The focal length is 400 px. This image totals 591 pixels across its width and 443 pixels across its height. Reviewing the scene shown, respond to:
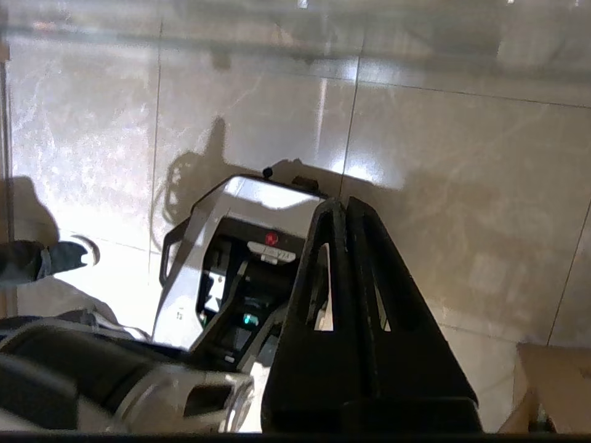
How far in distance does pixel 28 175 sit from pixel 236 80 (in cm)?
95.0

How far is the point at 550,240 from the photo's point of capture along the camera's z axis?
0.958 metres

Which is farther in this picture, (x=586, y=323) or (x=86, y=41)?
(x=86, y=41)

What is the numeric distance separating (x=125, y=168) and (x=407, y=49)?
0.968 metres

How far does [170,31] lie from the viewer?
4.020 ft

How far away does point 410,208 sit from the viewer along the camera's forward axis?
3.501ft

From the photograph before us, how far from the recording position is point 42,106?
4.751 ft

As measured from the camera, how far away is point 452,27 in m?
0.932

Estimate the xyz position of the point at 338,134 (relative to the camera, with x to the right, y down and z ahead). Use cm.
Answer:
(12.1, -24.0, 109.9)

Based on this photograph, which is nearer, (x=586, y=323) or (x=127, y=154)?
(x=586, y=323)

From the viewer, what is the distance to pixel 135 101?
1.309 m

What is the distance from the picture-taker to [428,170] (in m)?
1.035

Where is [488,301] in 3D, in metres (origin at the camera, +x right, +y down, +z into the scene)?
(0.521, 0.216, 1.053)

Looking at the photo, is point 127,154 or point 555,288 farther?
point 127,154

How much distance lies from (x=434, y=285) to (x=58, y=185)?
53.45 inches

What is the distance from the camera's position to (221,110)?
1.205 m

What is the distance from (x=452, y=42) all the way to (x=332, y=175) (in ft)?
1.462
